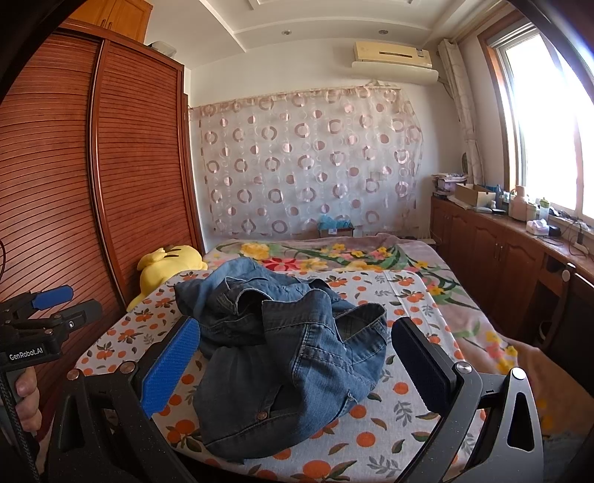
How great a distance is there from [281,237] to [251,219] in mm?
347

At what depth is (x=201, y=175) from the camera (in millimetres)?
2191

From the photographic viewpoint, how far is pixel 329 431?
143mm

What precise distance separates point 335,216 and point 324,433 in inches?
85.58

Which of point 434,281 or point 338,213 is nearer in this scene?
point 434,281

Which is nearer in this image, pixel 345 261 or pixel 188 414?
pixel 188 414

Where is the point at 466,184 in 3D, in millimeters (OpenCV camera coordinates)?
(1529, -623, 1619)

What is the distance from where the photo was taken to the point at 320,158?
2060 mm

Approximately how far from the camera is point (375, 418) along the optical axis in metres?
0.148

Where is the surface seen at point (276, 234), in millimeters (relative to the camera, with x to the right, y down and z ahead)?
(-180, -200, 2327)

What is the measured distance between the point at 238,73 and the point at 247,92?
285mm

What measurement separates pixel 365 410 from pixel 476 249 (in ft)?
6.147

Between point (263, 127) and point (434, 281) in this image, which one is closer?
point (434, 281)

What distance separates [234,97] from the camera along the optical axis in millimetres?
1938

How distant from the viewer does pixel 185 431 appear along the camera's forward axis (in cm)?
14.0

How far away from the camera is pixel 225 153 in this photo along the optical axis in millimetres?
2106

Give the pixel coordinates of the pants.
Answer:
(290,357)

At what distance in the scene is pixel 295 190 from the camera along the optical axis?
2.177 metres
